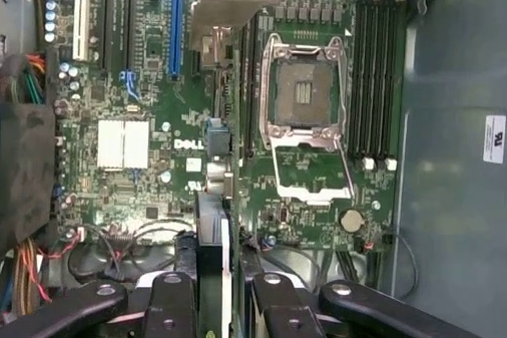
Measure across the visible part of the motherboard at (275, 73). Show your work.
Actual size ~ 30.5 cm
Edges: (57, 61), (400, 80)
Apparent size = sqrt((400 - 57)**2 + (80 - 61)**2) = 344 px
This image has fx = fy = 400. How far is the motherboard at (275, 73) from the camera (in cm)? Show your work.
Depth = focal length * actual size / apparent size = 400 * 30.5 / 344 = 35.5 cm
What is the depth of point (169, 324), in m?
0.083
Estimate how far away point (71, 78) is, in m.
0.346
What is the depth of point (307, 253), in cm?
36.7
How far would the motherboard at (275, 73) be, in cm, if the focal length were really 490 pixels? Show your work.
Depth = focal length * actual size / apparent size = 490 * 30.5 / 344 = 43.4 cm
